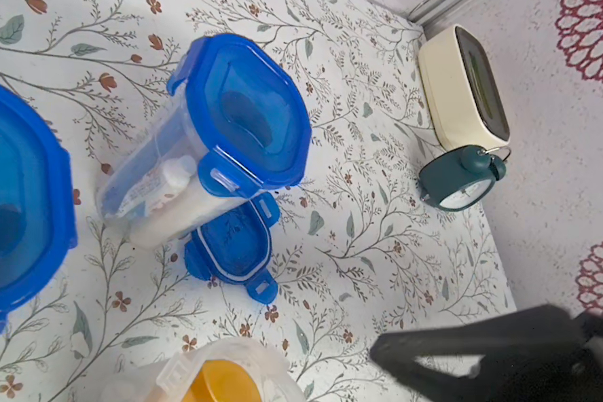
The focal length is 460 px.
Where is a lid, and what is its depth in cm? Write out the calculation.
Location: (248, 111)
Edge pixels: (213, 36), (270, 188)
Apparent span = √((270 − 213)² + (188 − 36)²) = 162 px
True span ≈ 8.2 cm
Depth = focal length × true span ÷ apparent span = 460 × 8.2 ÷ 162 = 23.3 cm
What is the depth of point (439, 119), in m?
0.70
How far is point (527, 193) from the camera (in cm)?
76.9
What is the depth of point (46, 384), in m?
0.28
